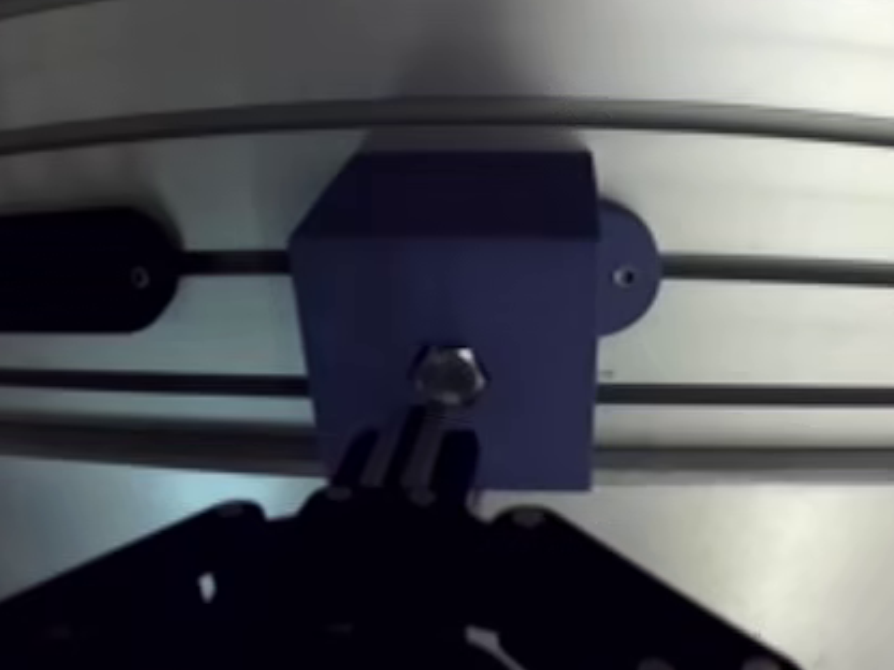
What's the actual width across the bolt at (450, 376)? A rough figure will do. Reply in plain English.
A gripper closing on the bolt at (450, 376) needs an opening of about 2 cm.
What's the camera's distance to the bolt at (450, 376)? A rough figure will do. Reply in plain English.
The camera is separated from the bolt at (450, 376) by 20 cm.
